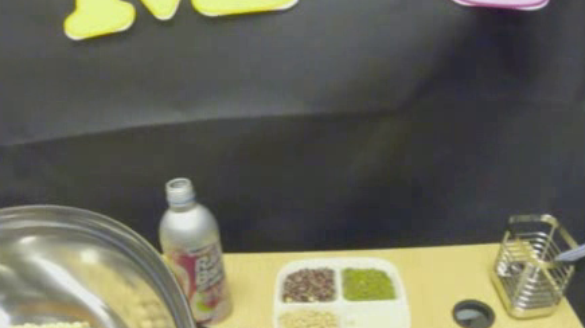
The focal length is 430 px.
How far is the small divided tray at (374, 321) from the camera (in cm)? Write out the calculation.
Physical size ~ 16.0 cm
Edge pixels: (273, 311), (408, 311)
Size in the image = 408 - 273 = 135 px
Depth = focal length * physical size / size in the image = 430 * 16.0 / 135 = 51.0 cm
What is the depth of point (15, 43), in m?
0.58
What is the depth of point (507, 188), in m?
0.65
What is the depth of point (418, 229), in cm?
71.2
